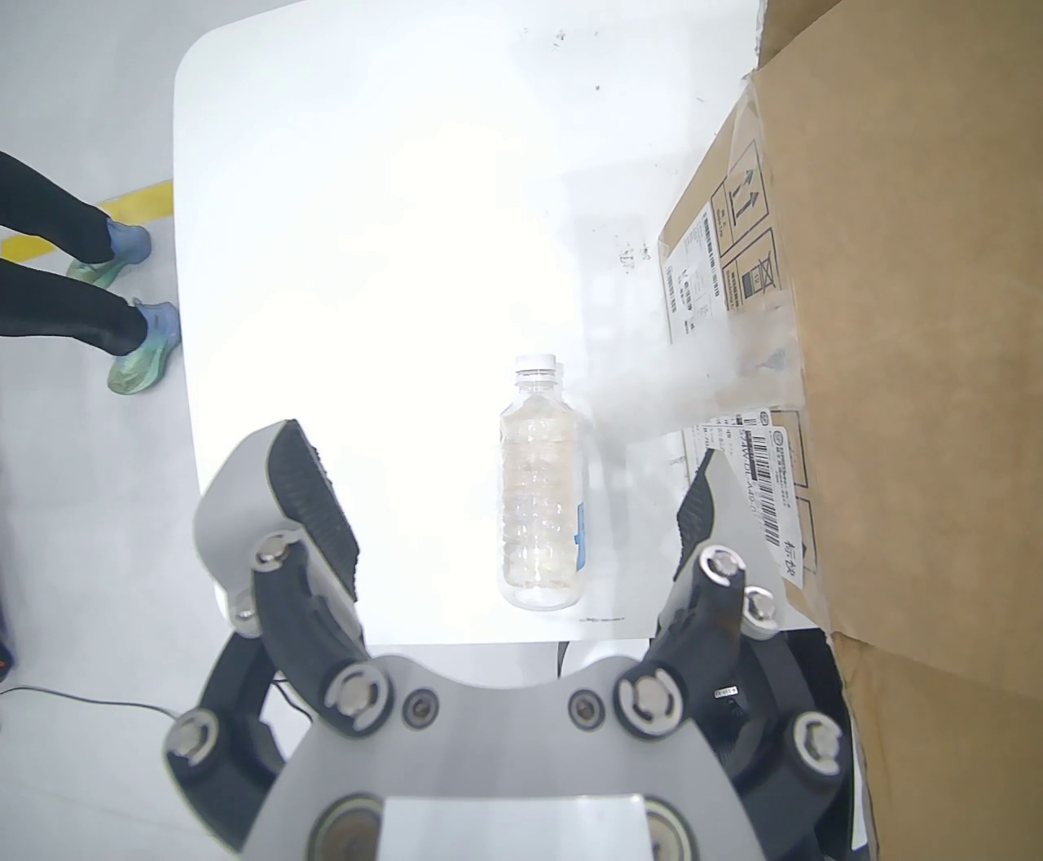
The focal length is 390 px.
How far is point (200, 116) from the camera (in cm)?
33.3
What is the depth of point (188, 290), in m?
0.34
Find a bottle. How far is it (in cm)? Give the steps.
Location: (538, 581)
Edge pixels: (542, 610), (543, 355)
Size in the image = sqrt((543 - 542)^2 + (610 - 355)^2) = 255 px
Actual size: about 18.0 cm
Distance from the camera = focal length * actual size / size in the image = 390 * 18.0 / 255 = 27.5 cm
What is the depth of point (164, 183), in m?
1.01
